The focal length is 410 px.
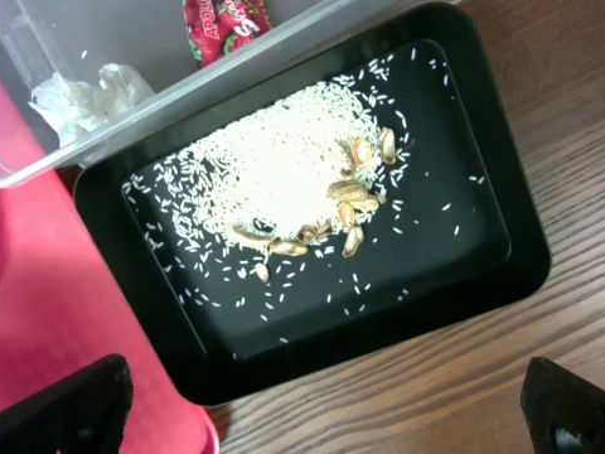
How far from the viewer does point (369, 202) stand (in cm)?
28.1

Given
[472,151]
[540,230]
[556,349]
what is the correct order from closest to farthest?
[540,230], [472,151], [556,349]

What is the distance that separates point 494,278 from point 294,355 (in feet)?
0.517

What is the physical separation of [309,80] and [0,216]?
26.0cm

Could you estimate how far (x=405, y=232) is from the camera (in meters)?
0.287

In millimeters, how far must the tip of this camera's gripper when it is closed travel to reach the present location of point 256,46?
144

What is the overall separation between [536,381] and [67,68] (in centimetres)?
32.8

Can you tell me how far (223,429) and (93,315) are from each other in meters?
0.142

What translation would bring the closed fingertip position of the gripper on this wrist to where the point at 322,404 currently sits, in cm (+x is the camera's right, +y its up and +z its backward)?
(1.1, -10.9, -23.5)

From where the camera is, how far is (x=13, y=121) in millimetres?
291

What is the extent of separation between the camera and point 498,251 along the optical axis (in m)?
0.283

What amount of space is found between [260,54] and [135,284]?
0.192 metres

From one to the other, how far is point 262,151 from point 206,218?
0.215 ft

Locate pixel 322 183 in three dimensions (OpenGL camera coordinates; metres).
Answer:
(0.014, 0.030, -0.283)

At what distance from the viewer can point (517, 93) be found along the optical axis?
260 mm

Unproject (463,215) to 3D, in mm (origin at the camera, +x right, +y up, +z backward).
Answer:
(113, 8, -280)

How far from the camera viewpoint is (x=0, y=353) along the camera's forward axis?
0.356 metres

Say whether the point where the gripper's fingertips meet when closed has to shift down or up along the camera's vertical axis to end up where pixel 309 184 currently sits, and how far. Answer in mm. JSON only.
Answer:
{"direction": "up", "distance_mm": 64}

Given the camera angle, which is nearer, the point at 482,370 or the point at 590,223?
the point at 590,223

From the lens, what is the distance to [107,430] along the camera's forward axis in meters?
0.088

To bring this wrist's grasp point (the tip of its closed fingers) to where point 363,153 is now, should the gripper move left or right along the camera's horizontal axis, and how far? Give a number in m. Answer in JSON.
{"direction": "right", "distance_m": 0.036}

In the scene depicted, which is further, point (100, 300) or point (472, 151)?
point (100, 300)

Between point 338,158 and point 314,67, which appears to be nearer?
point 314,67

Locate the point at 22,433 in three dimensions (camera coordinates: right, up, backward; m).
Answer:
(-0.043, -0.032, -0.065)

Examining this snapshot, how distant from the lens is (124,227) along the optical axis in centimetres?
30.4

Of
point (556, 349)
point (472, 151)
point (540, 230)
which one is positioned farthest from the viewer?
point (556, 349)

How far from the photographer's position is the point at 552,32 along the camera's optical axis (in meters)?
0.249
